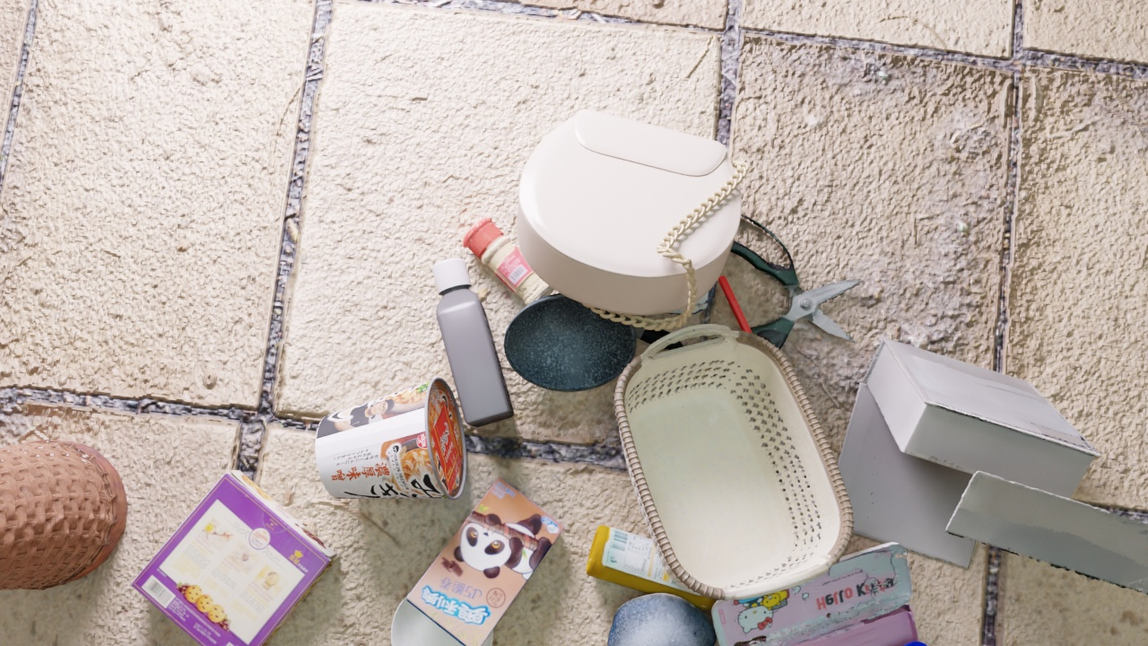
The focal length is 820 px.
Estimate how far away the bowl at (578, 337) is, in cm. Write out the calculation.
Endpoints: (503, 341), (637, 341)
Actual size ≈ 14.0 cm
Size in pixels = 637 - 503 = 134 px
Depth = focal length * actual size / size in pixels = 820 * 14.0 / 134 = 85.7 cm
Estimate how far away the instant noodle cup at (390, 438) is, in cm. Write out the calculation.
Endpoints: (315, 438), (464, 438)
Actual size ≈ 15.0 cm
Size in pixels = 464 - 315 = 149 px
Depth = focal length * actual size / size in pixels = 820 * 15.0 / 149 = 82.6 cm
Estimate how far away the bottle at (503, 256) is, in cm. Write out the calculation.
Endpoints: (472, 226), (544, 297)
Actual size ≈ 10.9 cm
Size in pixels = sqrt((544 - 472)^2 + (297 - 226)^2) = 101 px
Depth = focal length * actual size / size in pixels = 820 * 10.9 / 101 = 88.5 cm
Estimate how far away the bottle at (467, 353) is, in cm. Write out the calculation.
Endpoints: (446, 259), (492, 423)
Actual size ≈ 17.8 cm
Size in pixels = sqrt((492 - 446)^2 + (423 - 259)^2) = 170 px
Depth = focal length * actual size / size in pixels = 820 * 17.8 / 170 = 85.9 cm
